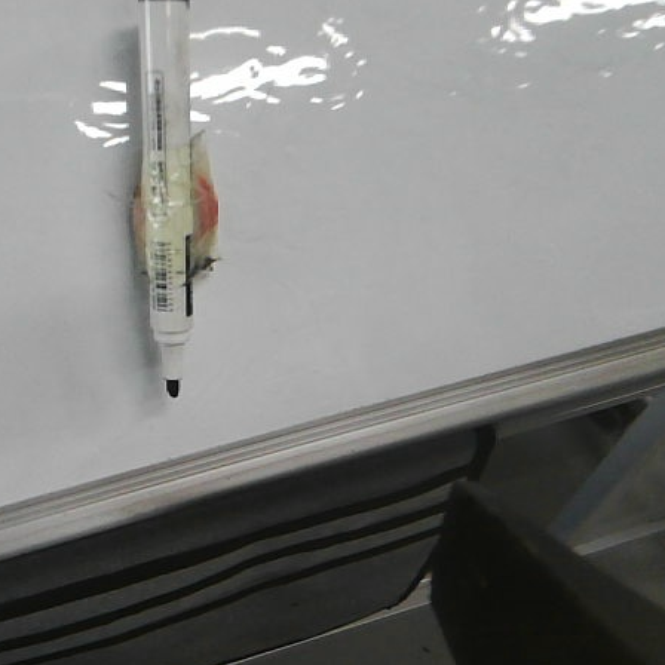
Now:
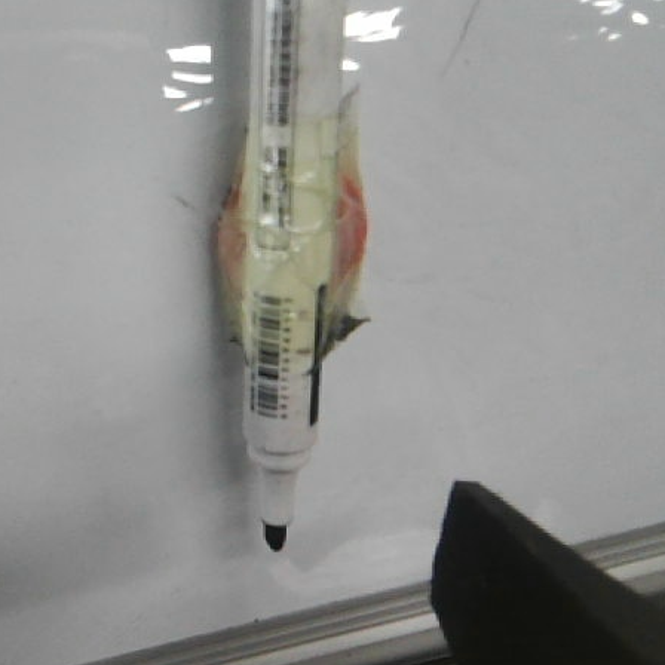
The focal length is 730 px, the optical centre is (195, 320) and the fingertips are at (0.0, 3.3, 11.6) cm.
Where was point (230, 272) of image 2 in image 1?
[139, 232]
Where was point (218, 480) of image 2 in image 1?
[141, 364]
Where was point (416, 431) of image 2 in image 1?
[261, 332]
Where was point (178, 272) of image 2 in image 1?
[110, 237]
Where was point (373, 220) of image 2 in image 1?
[221, 204]
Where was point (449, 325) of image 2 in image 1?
[274, 266]
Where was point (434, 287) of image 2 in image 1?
[263, 243]
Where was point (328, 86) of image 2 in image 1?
[182, 130]
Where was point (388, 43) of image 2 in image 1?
[225, 104]
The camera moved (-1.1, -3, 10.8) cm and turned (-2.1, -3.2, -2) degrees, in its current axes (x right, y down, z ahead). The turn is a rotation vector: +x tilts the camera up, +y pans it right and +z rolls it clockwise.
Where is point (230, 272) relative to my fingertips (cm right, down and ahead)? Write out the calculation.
Same point in image 1: (139, 232)
Lens distortion: small
Corrected for the turn = (139, 232) rotated by (2.1, 3.2, 2) degrees = (183, 204)
Disparity in y = 204 - 272 = -68 px
Pixels from centre = 204 - 320 = -116 px
Depth = (focal length * move down - pixels from centre * move ahead) / disparity = (730 * (-3) - (-116) * 10.8) / (-68) = (-2190 - (-1252.8)) / (-68) = -937.2 / (-68) = 13.8 cm
Right of the camera = (x - centre x) * depth / focal length = (230 - 195) * 13.8 / 730 = 0.7 cm
Down from the camera = (y - centre y) * depth / focal length = (272 - 320) * 13.8 / 730 = -0.9 cm
From the fingertips = (right, down, depth) - fingertips = (0.7, -0.9, 13.8) - (0.0, 3.3, 11.6) = (0.7, -4.2, 2.2) cm
If I closed now, would that point be between the fingertips? no
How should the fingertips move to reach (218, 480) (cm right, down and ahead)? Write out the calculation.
Same point in image 1: (141, 364)
Lens distortion: small
Corrected for the turn = (141, 364) rotated by (2.1, 3.2, 2) degrees = (181, 336)
Disparity in y = 336 - 480 = -144 px
Pixels from centre = 336 - 320 = 16 px
Depth = (focal length * move down - pixels from centre * move ahead) / disparity = (730 * (-3) - 16 * 10.8) / (-144) = (-2190 - 172.8) / (-144) = -2362.8 / (-144) = 16.4 cm
Right of the camera = (x - centre x) * depth / focal length = (218 - 195) * 16.4 / 730 = 0.5 cm
Down from the camera = (y - centre y) * depth / focal length = (480 - 320) * 16.4 / 730 = 3.6 cm
From the fingertips = (right, down, depth) - fingertips = (0.5, 3.6, 16.4) - (0.0, 3.3, 11.6) = (0.5, 0.3, 4.8) cm
If I closed now, would that point be between the fingertips? no
